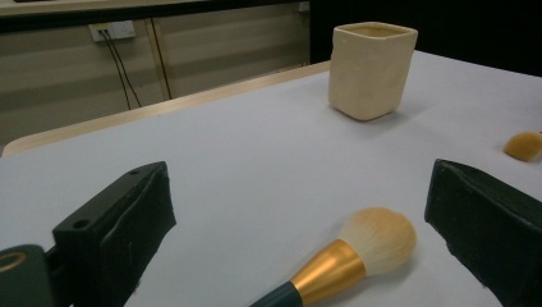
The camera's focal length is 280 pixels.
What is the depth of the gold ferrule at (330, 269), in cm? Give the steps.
True size: about 4.4 cm
Opposite edges: (297, 288), (357, 254)
Size in pixels = sqrt((357 - 297)^2 + (288 - 254)^2) = 69 px
Depth = focal length * true size / size in pixels = 280 * 4.4 / 69 = 17.9 cm
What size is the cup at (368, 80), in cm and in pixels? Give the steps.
True size: about 13.6 cm
Opposite edges: (363, 119), (377, 22)
Size in pixels = sqrt((377 - 363)^2 + (119 - 22)^2) = 98 px
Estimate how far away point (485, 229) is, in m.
0.07
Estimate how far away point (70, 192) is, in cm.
27.1
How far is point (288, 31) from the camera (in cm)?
167.8
